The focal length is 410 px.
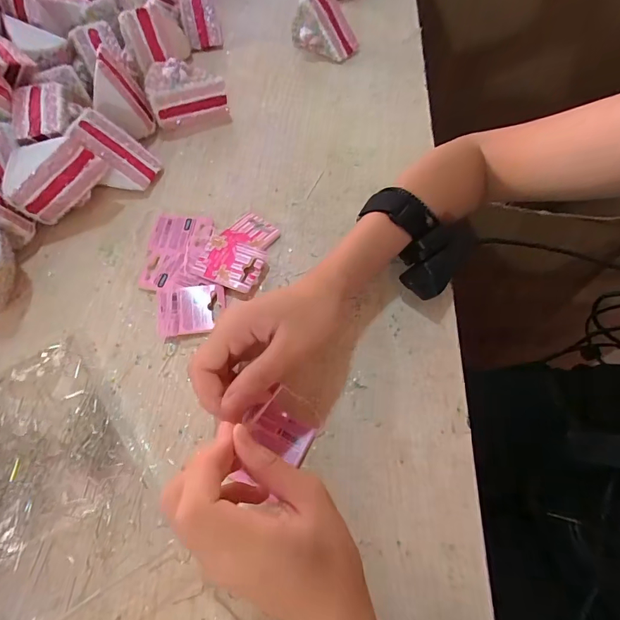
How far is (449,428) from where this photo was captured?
12.01 inches

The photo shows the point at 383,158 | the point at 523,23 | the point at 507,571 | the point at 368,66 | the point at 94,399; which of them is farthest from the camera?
the point at 523,23

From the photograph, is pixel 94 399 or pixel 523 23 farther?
pixel 523 23

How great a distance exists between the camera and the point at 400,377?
32.7cm

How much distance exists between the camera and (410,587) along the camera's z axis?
25.8 cm

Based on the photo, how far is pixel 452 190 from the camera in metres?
0.361

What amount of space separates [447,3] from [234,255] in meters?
0.807

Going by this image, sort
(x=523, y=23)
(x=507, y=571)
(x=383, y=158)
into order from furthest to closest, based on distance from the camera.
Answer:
(x=523, y=23), (x=383, y=158), (x=507, y=571)

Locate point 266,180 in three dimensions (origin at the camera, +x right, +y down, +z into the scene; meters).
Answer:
(-0.048, -0.143, 0.445)

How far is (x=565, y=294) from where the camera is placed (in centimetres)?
61.5

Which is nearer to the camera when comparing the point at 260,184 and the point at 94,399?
the point at 94,399

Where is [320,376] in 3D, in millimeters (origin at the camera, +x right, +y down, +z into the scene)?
(8, 54, 330)

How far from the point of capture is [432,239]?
0.340m

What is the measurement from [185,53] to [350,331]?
18.43 inches

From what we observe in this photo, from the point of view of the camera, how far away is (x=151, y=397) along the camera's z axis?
32.3 centimetres

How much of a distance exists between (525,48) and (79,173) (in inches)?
38.02

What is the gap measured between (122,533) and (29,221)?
305 millimetres

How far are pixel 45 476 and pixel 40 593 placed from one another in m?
0.072

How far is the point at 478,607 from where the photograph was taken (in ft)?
0.827

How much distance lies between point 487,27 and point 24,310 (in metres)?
1.007

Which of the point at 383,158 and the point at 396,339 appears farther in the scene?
the point at 383,158

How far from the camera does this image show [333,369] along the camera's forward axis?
332mm

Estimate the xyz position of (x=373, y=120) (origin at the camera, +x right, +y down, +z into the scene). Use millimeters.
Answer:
(77, -232, 495)
